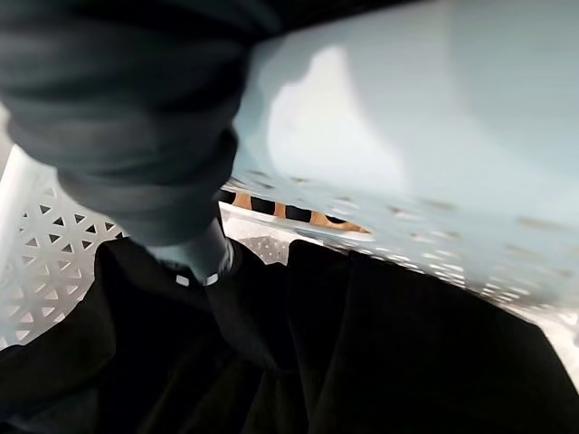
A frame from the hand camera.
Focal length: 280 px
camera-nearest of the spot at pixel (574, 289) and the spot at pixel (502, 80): the spot at pixel (502, 80)
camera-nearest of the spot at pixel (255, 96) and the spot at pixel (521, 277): the spot at pixel (255, 96)
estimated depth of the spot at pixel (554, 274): 7.3 cm
